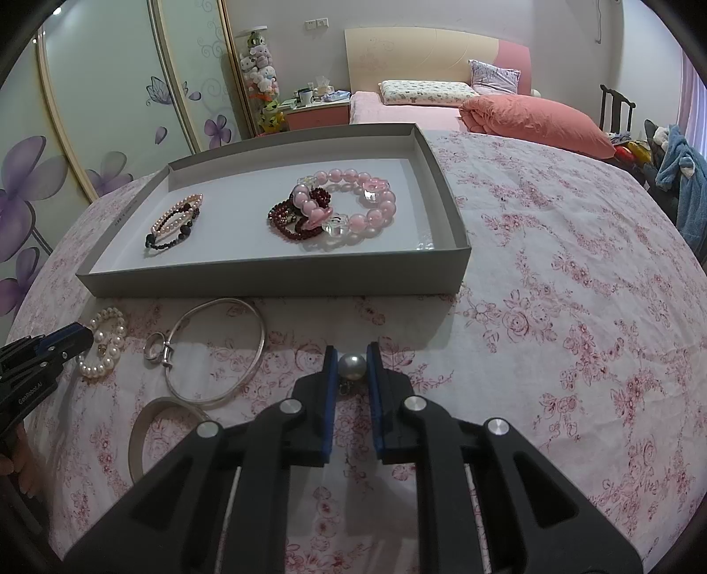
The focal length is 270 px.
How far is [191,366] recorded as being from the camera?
134 mm

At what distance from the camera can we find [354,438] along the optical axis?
0.347ft

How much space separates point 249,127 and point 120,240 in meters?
2.243

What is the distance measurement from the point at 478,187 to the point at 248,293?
0.700 feet

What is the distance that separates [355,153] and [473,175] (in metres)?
0.127

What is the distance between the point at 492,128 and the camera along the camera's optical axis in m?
0.869

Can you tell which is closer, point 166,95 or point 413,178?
point 413,178

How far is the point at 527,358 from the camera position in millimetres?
118

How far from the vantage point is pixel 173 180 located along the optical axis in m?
0.293

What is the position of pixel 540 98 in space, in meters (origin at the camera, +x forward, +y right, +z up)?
(0.833, 0.917, 0.925)

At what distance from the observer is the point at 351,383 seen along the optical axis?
4.82 inches

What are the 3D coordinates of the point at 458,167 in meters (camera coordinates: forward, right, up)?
(0.247, 0.111, 0.126)

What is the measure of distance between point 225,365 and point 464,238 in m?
0.144

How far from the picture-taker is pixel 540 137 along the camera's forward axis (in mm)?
783

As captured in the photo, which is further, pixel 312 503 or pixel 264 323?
pixel 264 323

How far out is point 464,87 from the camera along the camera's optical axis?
1396 millimetres

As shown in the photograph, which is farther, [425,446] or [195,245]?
[195,245]
